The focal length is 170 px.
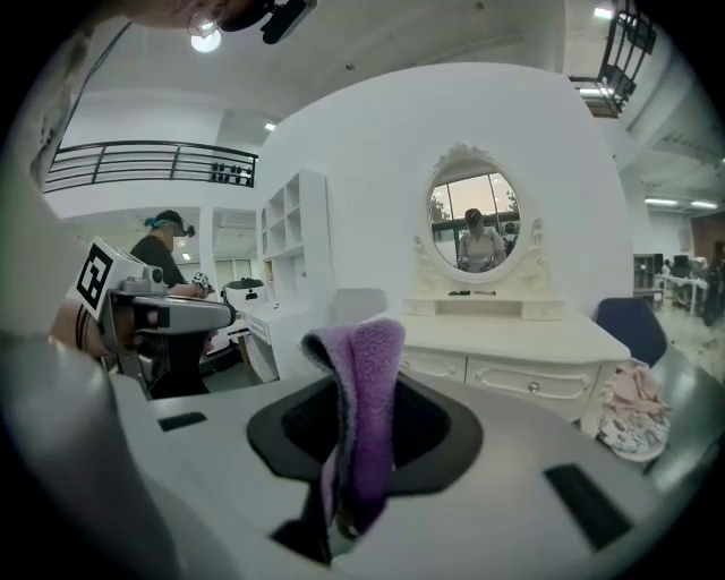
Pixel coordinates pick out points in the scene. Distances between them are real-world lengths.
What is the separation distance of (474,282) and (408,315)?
0.351 metres

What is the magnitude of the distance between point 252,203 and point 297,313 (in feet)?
9.677

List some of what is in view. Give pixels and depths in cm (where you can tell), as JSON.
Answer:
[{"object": "cloth", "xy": [365, 415], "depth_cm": 8.0}, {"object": "oval mirror", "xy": [474, 224]}]

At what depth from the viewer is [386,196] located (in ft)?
3.228

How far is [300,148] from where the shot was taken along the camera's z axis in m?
1.580

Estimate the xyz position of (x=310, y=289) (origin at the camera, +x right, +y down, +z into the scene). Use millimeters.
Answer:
(-420, 25, 1254)

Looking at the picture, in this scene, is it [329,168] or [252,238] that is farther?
[252,238]

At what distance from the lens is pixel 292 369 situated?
3.574 feet

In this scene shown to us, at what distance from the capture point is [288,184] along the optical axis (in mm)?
1324

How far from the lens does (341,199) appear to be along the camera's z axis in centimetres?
125.1

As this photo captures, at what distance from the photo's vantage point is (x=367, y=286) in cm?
117.8

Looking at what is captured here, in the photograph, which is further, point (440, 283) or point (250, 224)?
point (250, 224)

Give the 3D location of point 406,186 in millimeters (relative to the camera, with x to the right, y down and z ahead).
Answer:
(226, -573, 890)

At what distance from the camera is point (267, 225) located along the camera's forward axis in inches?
65.47

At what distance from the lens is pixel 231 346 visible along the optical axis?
6.255 feet

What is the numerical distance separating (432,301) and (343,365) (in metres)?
0.752

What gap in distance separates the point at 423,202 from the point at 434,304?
536 millimetres

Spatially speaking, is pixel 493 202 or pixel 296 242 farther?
pixel 296 242
